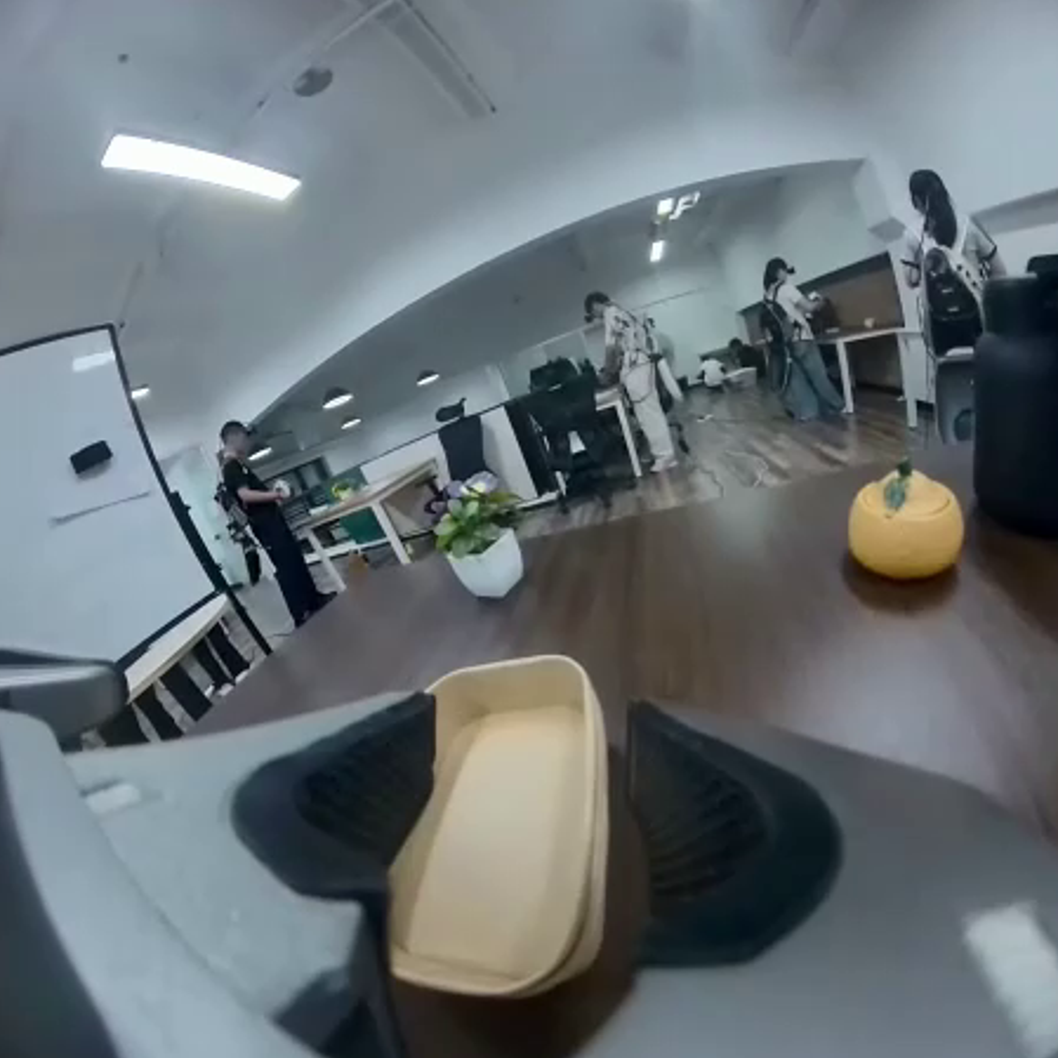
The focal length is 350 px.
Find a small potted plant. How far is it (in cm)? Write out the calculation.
Location: (477, 540)
Edges: (473, 481), (482, 596)
Span in the image = sqrt((482 - 473)**2 + (596 - 481)**2) = 115 px
Real span ~ 14.2 cm
Depth = focal length * real span / span in the image = 350 * 14.2 / 115 = 43.2 cm
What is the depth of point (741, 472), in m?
2.348
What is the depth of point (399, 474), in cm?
300.5
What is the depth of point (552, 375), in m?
2.319
